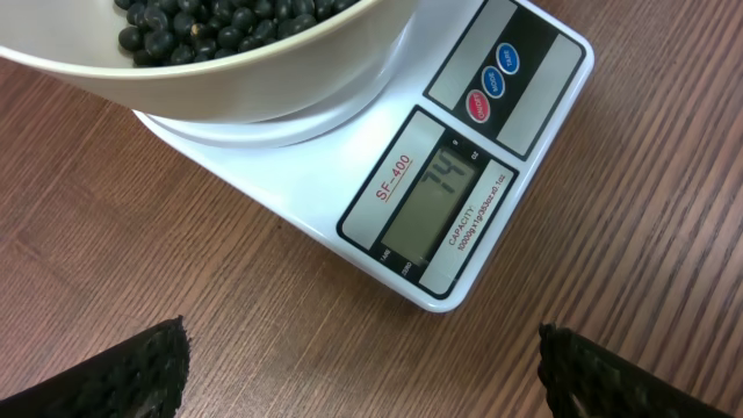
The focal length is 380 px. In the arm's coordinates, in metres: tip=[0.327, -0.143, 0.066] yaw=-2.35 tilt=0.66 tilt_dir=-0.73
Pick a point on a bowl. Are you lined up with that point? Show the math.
Bowl: pixel (232, 86)
Spot straight below the gripper: (376, 319)
Offset right in the image ~ -0.033 m
Offset up in the image ~ 0.062 m
Image right, in the arm's axes = (cos(yaw), sin(yaw)) = (cos(-2.35), sin(-2.35)) = (-0.703, -0.711)
Image up, in the arm's axes = (-sin(yaw), cos(yaw)) = (0.711, -0.703)
Move = offset right * image right + offset up * image up = -0.033 * (-0.703, -0.711) + 0.062 * (0.711, -0.703) = (0.067, -0.020) m
New position = tip + move = (0.327, -0.143) + (0.067, -0.020) = (0.394, -0.163) m
Distance to move = sqrt(0.067**2 + (-0.020)**2) = 0.070 m
Lined up (within 0.02 m)? 0.070 >= 0.02, so no
